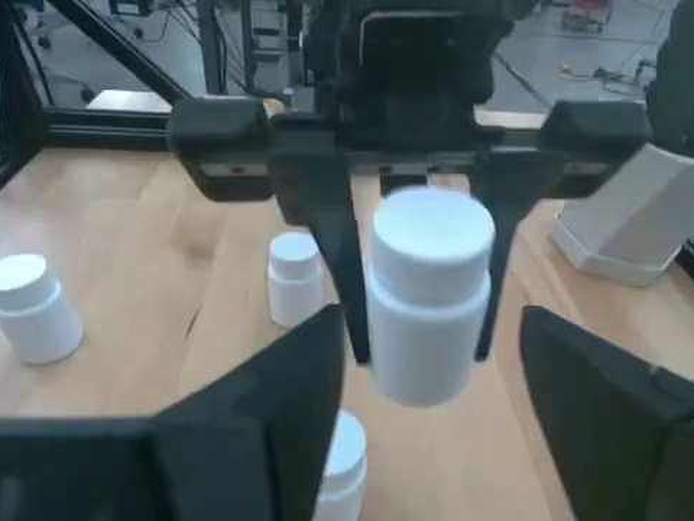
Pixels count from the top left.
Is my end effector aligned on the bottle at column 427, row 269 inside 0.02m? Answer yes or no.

Yes.

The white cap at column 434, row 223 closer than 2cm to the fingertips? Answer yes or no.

No.

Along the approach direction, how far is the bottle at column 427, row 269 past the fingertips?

About 0.9in.

